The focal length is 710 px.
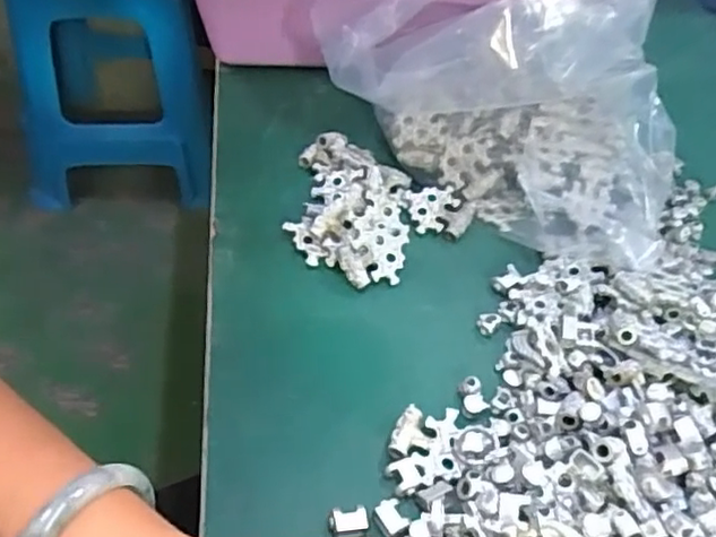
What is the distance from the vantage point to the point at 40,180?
138.4 centimetres

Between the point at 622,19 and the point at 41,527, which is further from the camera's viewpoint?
the point at 622,19

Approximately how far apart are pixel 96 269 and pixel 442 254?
1062mm

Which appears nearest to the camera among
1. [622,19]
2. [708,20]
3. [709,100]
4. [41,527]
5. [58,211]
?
[41,527]

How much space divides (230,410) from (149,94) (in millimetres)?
1381

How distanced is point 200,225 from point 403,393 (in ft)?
3.62

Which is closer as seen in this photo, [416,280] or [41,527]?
[41,527]

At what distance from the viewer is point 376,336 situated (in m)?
0.38

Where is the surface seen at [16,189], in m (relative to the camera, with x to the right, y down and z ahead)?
(-0.672, -0.155, 1.399)

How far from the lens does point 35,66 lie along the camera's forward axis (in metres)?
1.29

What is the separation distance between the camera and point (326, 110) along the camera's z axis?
1.703 ft

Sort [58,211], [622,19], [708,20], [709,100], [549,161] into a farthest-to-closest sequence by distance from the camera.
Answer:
[58,211] > [708,20] > [709,100] > [549,161] > [622,19]

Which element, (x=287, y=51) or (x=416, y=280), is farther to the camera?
(x=287, y=51)

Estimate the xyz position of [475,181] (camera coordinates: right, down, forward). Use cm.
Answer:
(7.5, -5.5, 45.1)

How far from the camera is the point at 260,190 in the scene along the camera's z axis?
0.45m

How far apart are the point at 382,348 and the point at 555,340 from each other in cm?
9.0

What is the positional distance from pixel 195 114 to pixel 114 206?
256mm

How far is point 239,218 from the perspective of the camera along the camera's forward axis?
43.3 centimetres

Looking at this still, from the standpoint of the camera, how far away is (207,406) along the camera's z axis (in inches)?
13.40

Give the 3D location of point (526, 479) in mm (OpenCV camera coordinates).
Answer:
(73, 92, 305)

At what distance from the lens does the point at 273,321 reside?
38.2 centimetres

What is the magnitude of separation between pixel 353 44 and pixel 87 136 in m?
1.03

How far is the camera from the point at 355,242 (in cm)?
40.8
